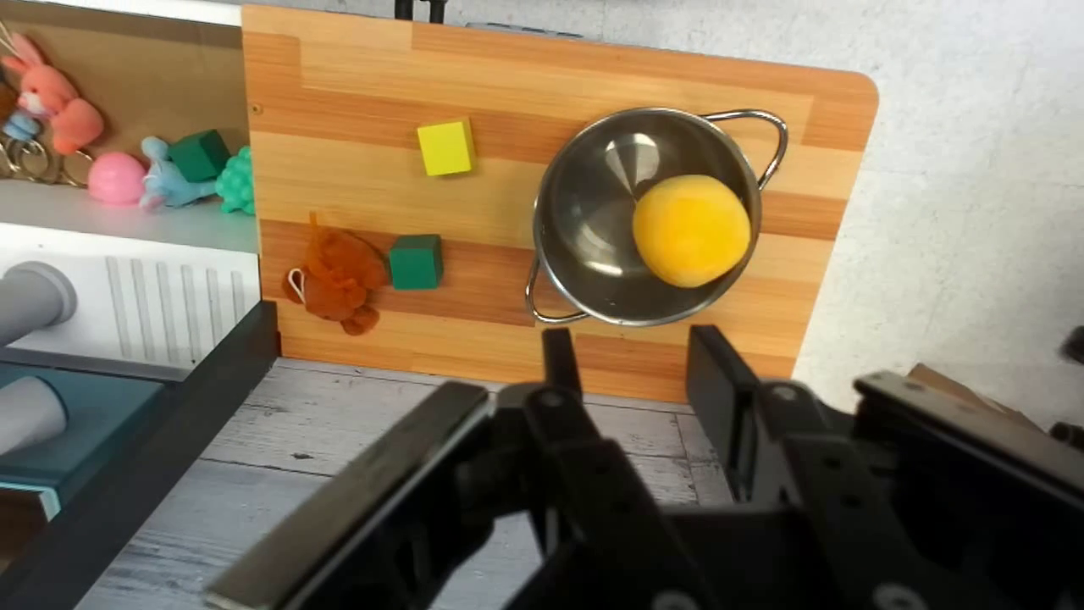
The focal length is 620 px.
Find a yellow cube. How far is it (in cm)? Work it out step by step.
Location: (445, 141)
Edges: (421, 152), (472, 144)
Size in pixels = √((472 - 421)² + (152 - 144)²) = 52 px
Physical size ≈ 3.2 cm
Distance from the camera = focal length × physical size / size in pixels = 620 × 3.2 / 52 = 38.2 cm
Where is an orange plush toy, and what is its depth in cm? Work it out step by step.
Location: (329, 285)
Edges: (318, 315), (359, 238)
Size in pixels = √((359 - 318)² + (315 - 238)²) = 87 px
Physical size ≈ 6.1 cm
Distance from the camera = focal length × physical size / size in pixels = 620 × 6.1 / 87 = 43.5 cm
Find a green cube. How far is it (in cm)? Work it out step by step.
Location: (416, 261)
Edges: (414, 236), (416, 289)
Size in pixels = √((416 - 414)² + (289 - 236)²) = 53 px
Physical size ≈ 3.6 cm
Distance from the camera = focal length × physical size / size in pixels = 620 × 3.6 / 53 = 42.1 cm
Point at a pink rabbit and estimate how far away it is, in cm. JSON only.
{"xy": [51, 100], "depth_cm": 46.8}
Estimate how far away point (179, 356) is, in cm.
48.5
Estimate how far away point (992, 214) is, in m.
1.010
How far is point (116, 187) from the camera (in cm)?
50.4
